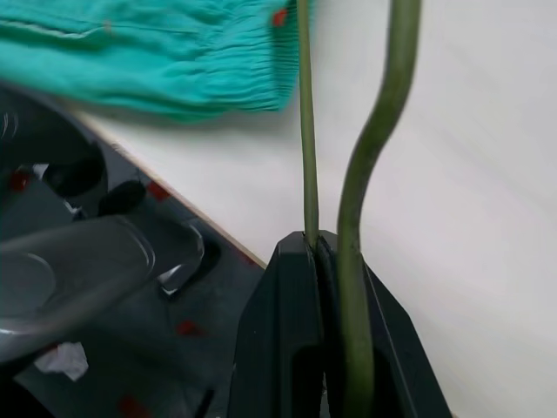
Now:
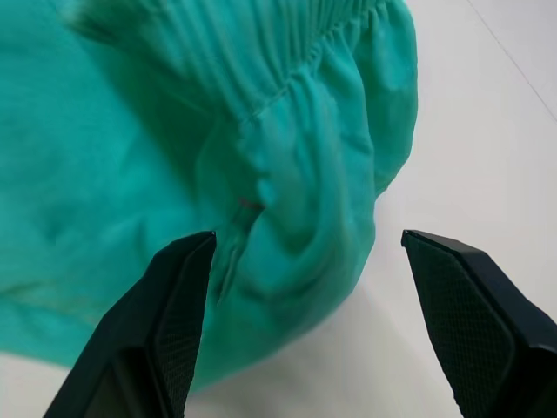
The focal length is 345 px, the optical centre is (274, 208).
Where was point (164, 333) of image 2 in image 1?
on the gripper
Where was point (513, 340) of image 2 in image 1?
on the gripper
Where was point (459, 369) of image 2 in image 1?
on the gripper
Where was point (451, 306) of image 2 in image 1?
on the gripper
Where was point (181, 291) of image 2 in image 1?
on the gripper
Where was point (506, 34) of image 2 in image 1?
out of view
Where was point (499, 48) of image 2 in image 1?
out of view
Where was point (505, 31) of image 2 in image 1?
out of view
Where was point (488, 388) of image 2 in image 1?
on the gripper
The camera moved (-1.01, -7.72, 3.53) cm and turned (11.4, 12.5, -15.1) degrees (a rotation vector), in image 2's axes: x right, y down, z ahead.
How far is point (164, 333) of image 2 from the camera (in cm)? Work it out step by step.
Match in image 1: it moves with the camera, so can't triangulate
Depth ≈ 6.3 cm
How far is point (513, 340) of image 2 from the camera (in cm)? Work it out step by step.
Match in image 1: it moves with the camera, so can't triangulate
Depth ≈ 5.9 cm
